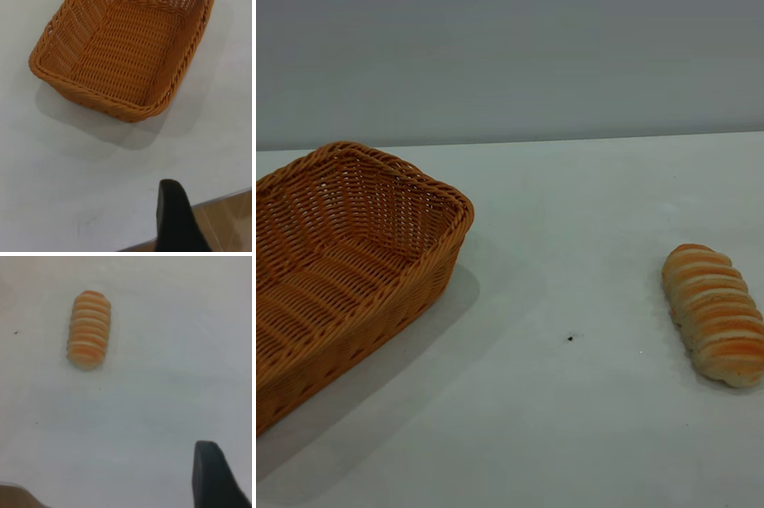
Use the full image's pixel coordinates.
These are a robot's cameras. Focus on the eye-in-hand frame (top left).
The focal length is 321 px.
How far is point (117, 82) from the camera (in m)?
0.517
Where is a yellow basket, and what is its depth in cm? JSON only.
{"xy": [122, 58], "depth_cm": 53.9}
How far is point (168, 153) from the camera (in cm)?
47.3
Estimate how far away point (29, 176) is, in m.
0.465
